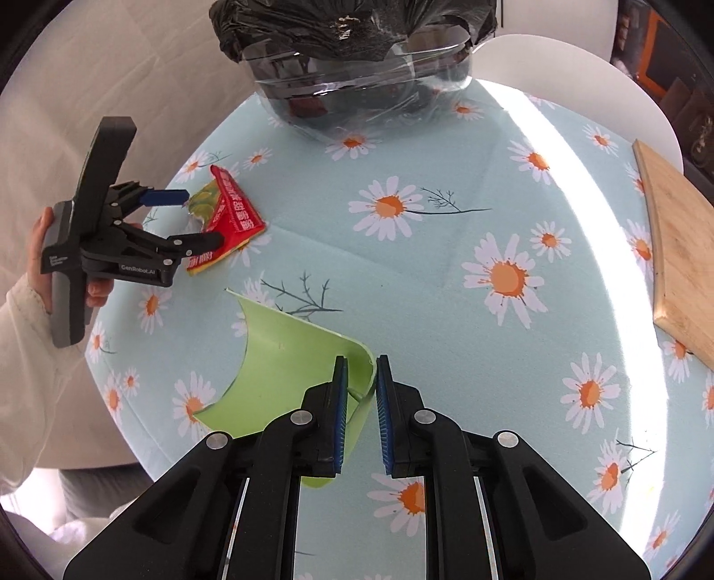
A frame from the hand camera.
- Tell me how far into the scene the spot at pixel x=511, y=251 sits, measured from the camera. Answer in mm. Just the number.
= 172
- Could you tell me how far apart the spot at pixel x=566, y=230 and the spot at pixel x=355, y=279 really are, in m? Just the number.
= 0.173
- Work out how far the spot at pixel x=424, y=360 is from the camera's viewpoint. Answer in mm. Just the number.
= 163
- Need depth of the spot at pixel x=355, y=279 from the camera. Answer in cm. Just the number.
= 19.2
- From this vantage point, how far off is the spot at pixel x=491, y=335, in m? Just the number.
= 0.158
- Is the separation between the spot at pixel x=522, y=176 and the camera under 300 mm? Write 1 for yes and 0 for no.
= 1
